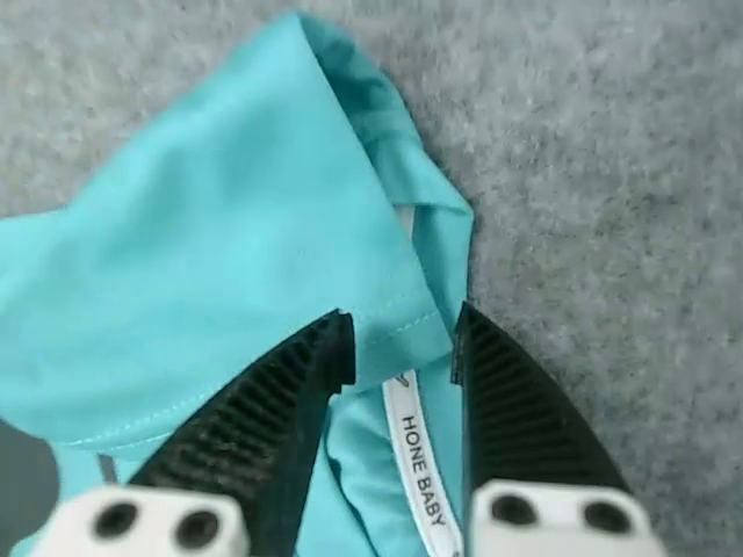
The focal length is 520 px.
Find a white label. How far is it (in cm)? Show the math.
Location: (418, 465)
Edges: (399, 474), (435, 464)
Size in pixels = √((435 - 399)² + (474 - 464)²) = 37 px
Actual size ≈ 1.0 cm
Depth = focal length × actual size / size in pixels = 520 × 1.0 / 37 = 14.1 cm
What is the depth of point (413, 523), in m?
0.141
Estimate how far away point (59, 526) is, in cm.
7.3
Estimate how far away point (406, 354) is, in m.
0.139
